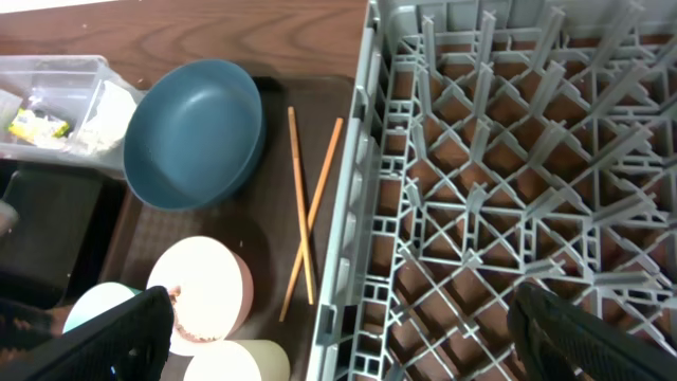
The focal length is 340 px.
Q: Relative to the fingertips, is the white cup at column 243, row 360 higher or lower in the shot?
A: lower
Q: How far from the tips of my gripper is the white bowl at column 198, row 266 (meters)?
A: 0.352
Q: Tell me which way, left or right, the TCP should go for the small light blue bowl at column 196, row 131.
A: left
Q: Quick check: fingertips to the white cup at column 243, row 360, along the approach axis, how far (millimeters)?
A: 129
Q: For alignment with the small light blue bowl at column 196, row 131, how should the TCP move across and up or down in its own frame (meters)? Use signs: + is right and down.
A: -0.195, 0.054
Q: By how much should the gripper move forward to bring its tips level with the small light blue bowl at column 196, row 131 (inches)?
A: 15.4
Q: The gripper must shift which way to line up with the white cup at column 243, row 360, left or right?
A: left
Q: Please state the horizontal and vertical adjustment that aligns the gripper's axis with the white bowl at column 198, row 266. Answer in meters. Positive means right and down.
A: -0.163, 0.179
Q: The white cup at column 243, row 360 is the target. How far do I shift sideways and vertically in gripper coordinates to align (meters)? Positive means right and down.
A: -0.077, 0.179
